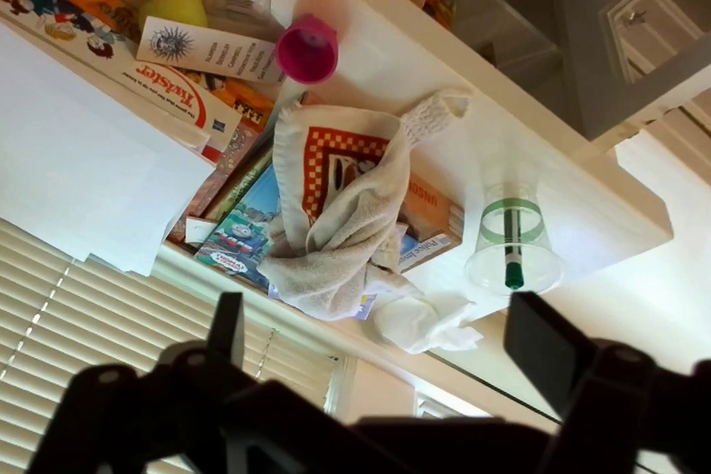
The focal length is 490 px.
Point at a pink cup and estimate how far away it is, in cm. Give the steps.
Location: (307, 44)
Edge pixels: (286, 74), (332, 28)
Size in pixels = √((332 − 286)² + (74 − 28)²) = 65 px
Physical size ≈ 5.8 cm
Depth = focal length × physical size ÷ size in pixels = 490 × 5.8 ÷ 65 = 43.7 cm
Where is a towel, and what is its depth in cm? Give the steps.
Location: (343, 146)
Edge pixels: (346, 316), (372, 111)
Size in pixels = √((372 − 346)² + (316 − 111)²) = 207 px
Physical size ≈ 23.0 cm
Depth = focal length × physical size ÷ size in pixels = 490 × 23.0 ÷ 207 = 54.4 cm
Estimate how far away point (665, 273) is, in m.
0.960
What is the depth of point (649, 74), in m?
0.585
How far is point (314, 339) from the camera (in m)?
0.824
